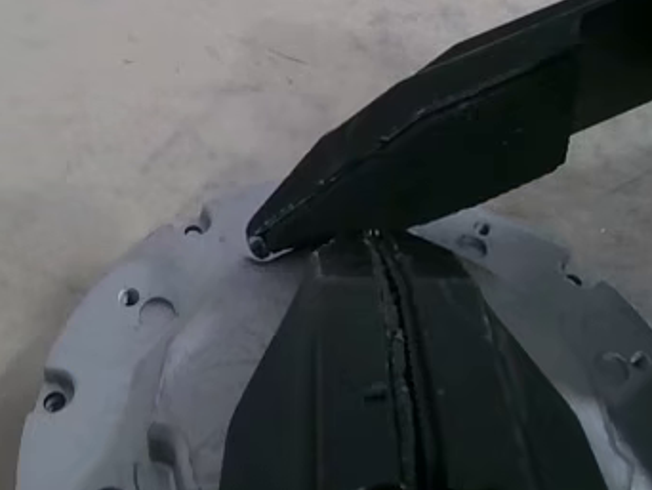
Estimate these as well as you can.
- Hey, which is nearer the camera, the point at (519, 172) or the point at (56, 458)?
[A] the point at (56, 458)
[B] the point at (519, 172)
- A
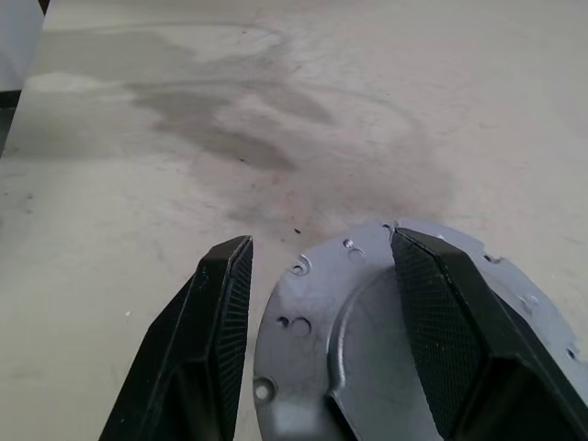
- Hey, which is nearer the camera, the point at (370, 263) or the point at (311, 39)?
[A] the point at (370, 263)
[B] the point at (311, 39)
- A
